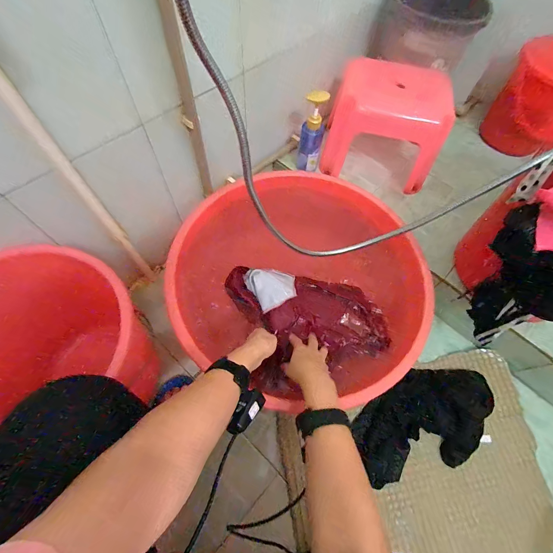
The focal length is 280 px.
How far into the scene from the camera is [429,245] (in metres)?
0.710

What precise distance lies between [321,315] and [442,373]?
38.0 centimetres

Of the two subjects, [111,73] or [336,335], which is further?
[336,335]

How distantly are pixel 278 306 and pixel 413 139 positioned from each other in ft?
1.784

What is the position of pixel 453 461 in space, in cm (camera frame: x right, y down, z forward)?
(40.3, 42.4, 62.0)

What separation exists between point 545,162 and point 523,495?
0.665m

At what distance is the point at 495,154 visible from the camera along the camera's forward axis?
870 mm

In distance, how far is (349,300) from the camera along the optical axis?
2.072ft

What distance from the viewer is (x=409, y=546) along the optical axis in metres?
0.541

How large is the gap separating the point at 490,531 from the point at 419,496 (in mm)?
145

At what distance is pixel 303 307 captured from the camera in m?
0.618

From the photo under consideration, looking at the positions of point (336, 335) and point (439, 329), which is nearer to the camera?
point (336, 335)

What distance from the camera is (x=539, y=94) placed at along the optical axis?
0.783m

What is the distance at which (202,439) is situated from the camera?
0.305m

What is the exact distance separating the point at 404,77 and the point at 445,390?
2.583ft

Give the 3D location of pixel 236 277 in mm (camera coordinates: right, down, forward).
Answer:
(-92, 5, 642)

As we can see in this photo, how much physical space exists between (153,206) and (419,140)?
0.666m

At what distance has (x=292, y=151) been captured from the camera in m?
0.870

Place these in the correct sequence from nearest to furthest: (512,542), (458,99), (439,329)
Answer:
1. (512,542)
2. (439,329)
3. (458,99)

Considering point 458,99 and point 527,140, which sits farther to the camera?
point 458,99

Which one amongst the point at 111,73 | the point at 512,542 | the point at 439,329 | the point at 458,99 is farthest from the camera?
the point at 458,99

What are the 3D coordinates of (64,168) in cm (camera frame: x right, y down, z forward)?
(-34.9, -17.5, 47.3)

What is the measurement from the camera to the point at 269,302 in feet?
2.039
